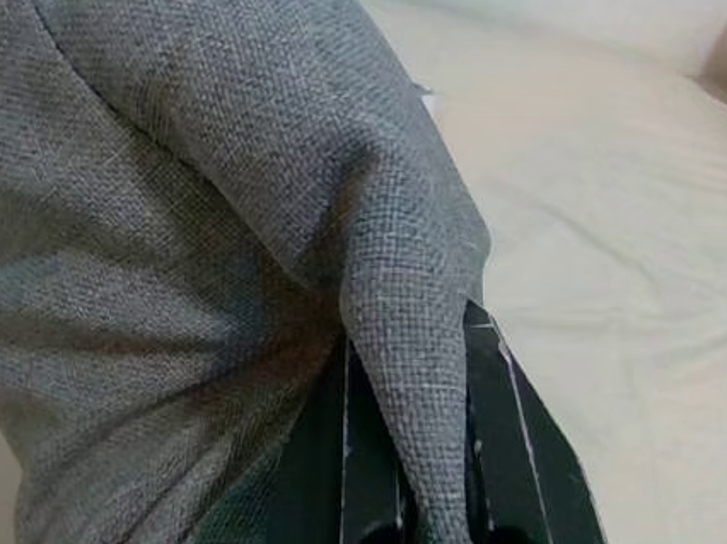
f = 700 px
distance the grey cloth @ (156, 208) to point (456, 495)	6.3 cm
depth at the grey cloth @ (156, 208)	10.5 cm
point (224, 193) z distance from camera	9.5 cm
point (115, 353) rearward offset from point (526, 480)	5.2 cm
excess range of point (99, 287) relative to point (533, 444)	4.3 cm
